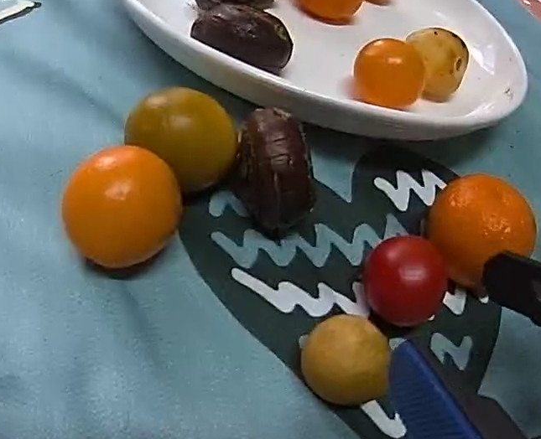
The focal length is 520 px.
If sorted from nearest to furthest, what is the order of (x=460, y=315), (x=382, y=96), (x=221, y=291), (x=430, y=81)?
1. (x=221, y=291)
2. (x=460, y=315)
3. (x=382, y=96)
4. (x=430, y=81)

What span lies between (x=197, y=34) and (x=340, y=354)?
0.159 meters

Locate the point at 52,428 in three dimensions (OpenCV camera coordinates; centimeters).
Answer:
(-5.8, 5.9, 12.4)

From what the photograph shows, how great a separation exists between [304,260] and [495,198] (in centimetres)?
7.8

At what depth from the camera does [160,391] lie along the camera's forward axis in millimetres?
141

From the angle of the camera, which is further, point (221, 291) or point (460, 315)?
point (460, 315)

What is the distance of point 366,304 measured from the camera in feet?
0.603

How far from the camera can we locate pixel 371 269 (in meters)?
0.173

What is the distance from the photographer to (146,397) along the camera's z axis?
0.456 feet

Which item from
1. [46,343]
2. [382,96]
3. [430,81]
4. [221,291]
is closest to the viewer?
[46,343]

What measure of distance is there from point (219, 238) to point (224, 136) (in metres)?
0.037

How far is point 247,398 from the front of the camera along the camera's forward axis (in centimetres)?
14.8

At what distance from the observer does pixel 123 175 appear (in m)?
0.149

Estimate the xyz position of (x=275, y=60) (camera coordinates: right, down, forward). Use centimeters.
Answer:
(0.4, -7.3, 23.0)

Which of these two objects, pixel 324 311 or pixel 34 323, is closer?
pixel 34 323

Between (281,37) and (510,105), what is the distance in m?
0.118

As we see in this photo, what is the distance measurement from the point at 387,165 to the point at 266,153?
3.28 inches

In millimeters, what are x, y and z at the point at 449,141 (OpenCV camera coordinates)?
(97, -40, 263)

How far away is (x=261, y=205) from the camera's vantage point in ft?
0.585

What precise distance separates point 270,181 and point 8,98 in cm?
12.4

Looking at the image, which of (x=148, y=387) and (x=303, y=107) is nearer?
(x=148, y=387)

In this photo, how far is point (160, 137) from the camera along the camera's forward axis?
17.1cm

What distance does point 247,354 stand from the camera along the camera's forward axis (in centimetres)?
15.8
